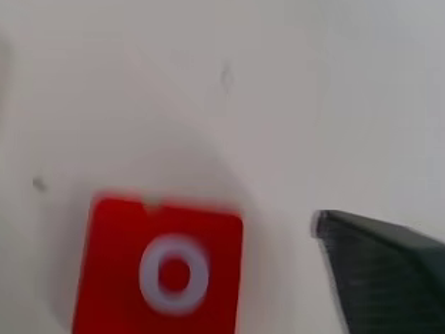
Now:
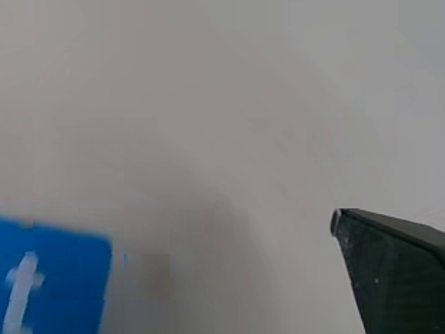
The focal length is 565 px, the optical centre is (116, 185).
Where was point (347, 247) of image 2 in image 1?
on the gripper
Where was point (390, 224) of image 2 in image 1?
on the gripper
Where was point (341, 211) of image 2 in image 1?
on the gripper
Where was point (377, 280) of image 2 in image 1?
on the gripper
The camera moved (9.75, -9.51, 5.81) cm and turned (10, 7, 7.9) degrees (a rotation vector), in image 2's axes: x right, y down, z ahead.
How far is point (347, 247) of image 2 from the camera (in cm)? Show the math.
Same point in image 1: it moves with the camera, so can't triangulate
Depth: about 9.8 cm
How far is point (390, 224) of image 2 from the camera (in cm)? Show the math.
Same point in image 1: it moves with the camera, so can't triangulate
Depth: about 8.8 cm
